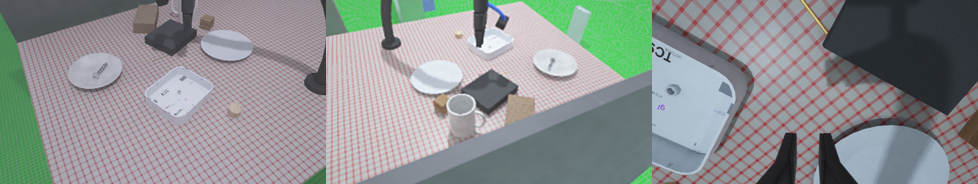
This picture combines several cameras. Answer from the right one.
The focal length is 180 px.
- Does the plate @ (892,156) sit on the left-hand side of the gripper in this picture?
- Nope
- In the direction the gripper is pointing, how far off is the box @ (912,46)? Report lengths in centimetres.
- 8.7 centimetres
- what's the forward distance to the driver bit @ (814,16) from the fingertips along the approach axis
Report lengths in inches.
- 4.7 inches
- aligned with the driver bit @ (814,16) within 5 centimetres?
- Nope
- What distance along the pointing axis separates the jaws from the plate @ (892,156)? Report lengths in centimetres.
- 12.1 centimetres
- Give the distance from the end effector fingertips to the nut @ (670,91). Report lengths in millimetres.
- 215 millimetres
